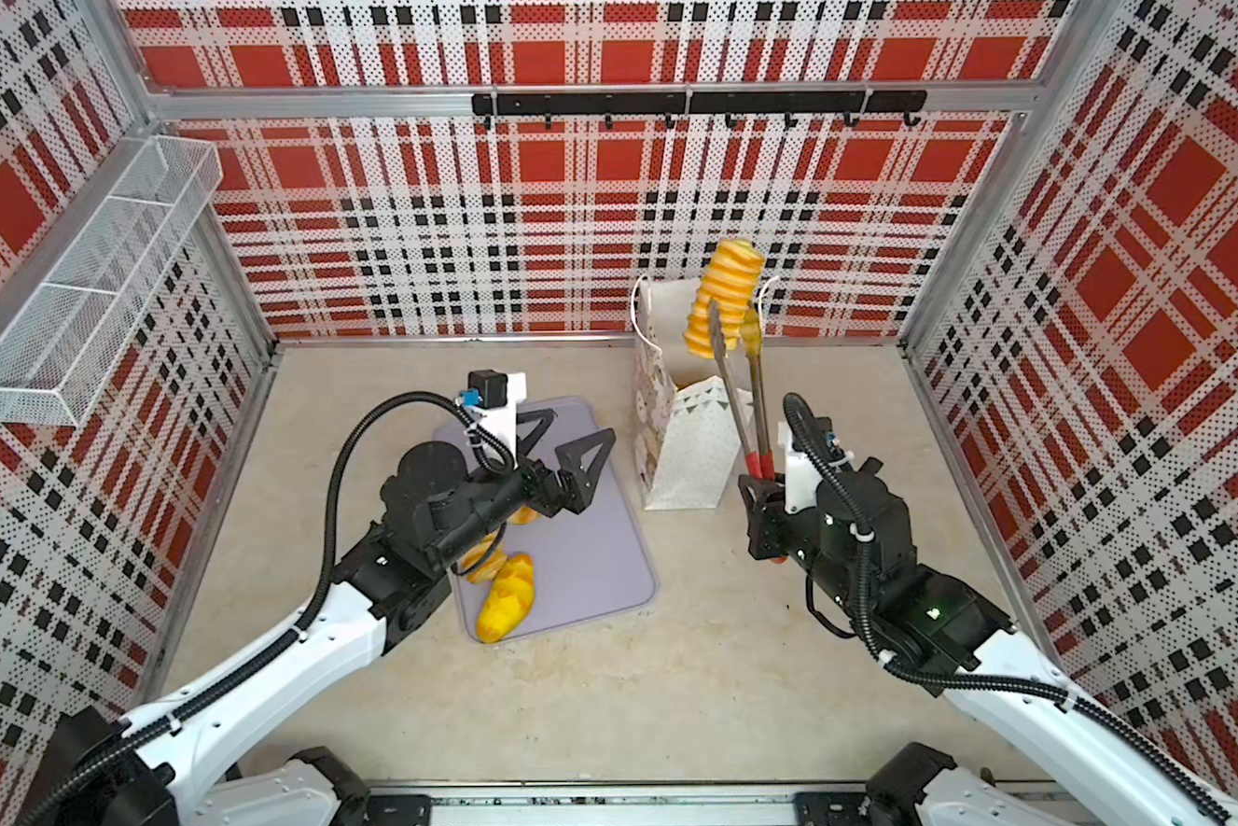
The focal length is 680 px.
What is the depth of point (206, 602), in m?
0.936
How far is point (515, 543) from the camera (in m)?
0.969
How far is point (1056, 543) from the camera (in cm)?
92.4
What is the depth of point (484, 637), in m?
0.874
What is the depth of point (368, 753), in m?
0.808
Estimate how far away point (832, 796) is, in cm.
76.5
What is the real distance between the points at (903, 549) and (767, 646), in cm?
38.5
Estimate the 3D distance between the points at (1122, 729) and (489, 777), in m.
0.605
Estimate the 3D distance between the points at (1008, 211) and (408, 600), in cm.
101.6
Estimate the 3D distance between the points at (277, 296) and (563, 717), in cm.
83.6
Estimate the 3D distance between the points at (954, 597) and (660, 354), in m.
0.422
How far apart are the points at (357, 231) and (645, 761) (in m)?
0.875
